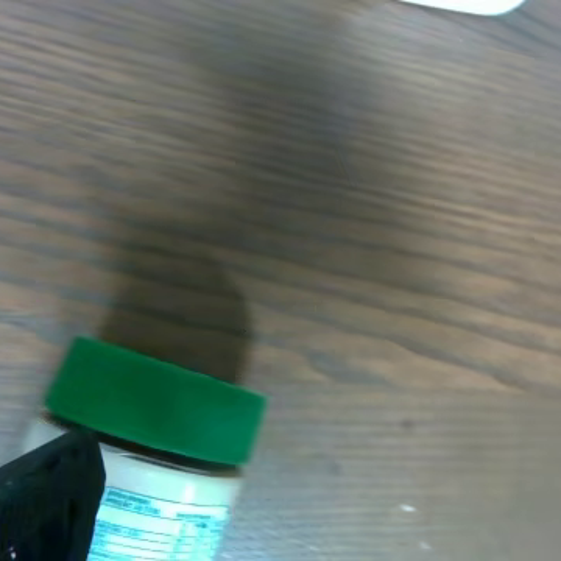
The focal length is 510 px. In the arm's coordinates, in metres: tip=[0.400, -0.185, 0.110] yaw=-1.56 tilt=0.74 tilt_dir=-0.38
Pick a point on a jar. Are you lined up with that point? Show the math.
Jar: pixel (173, 419)
Spot straight below the gripper: (264, 433)
Offset right in the picture ~ -0.027 m
Offset up in the picture ~ 0.004 m
Picture right, in the arm's axes = (cos(yaw), sin(yaw)) = (cos(-1.56), sin(-1.56)) = (0.011, -1.000)
Picture up, in the arm's axes = (-sin(yaw), cos(yaw)) = (1.000, 0.011)
Move = offset right * picture right + offset up * picture up = -0.027 * (0.011, -1.000) + 0.004 * (1.000, 0.011) = (0.004, 0.027) m
New position = tip + move = (0.400, -0.185) + (0.004, 0.027) = (0.404, -0.158) m
Length of the move = sqrt(0.004**2 + 0.027**2) = 0.027 m
Lined up (within 0.02 m)? 0.027 >= 0.02, so no
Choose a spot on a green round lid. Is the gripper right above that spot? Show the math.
Green round lid: pixel (125, 395)
Spot straight below the gripper: (264, 433)
Offset right in the picture ~ -0.040 m
Offset up in the picture ~ 0.011 m
Picture right, in the arm's axes = (cos(yaw), sin(yaw)) = (cos(-1.56), sin(-1.56)) = (0.011, -1.000)
Picture up, in the arm's axes = (-sin(yaw), cos(yaw)) = (1.000, 0.011)
Move = offset right * picture right + offset up * picture up = -0.040 * (0.011, -1.000) + 0.011 * (1.000, 0.011) = (0.011, 0.040) m
New position = tip + move = (0.400, -0.185) + (0.011, 0.040) = (0.411, -0.145) m
Length of the move = sqrt(0.011**2 + 0.040**2) = 0.041 m
Lined up (within 0.02 m)? 0.041 >= 0.02, so no
